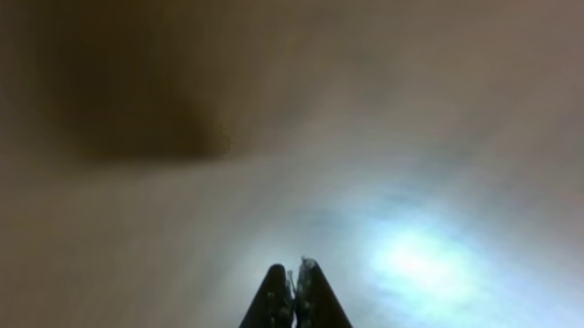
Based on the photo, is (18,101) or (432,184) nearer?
(18,101)

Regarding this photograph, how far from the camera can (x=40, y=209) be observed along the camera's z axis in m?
0.138

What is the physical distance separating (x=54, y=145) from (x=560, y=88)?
194mm

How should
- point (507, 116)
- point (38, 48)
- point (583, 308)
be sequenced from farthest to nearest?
point (583, 308), point (507, 116), point (38, 48)

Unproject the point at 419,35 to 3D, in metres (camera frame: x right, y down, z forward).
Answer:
(0.047, -0.047, 0.140)

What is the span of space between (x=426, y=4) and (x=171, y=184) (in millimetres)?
115

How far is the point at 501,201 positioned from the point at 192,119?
0.130m

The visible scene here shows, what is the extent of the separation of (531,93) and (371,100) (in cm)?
6.5

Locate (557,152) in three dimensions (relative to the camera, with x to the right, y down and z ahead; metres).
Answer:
(0.110, -0.005, 0.156)

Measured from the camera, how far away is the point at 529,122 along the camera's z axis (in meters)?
0.152

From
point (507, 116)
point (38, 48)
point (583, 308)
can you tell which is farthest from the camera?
point (583, 308)

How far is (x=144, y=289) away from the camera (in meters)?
0.149

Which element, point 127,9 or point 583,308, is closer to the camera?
point 127,9

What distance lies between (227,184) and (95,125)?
0.169 ft

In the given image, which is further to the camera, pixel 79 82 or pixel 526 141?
pixel 526 141

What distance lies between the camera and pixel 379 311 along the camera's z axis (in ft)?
0.534

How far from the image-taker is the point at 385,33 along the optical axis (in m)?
0.138

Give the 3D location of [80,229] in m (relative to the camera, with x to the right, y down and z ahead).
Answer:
(-0.080, 0.025, 0.141)

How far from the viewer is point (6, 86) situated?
0.127 metres

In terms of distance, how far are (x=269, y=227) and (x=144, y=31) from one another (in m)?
0.084

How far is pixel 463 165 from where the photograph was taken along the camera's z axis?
6.02 inches

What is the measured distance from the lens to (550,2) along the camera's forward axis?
0.468 feet

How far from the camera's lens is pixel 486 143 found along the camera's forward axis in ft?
0.499
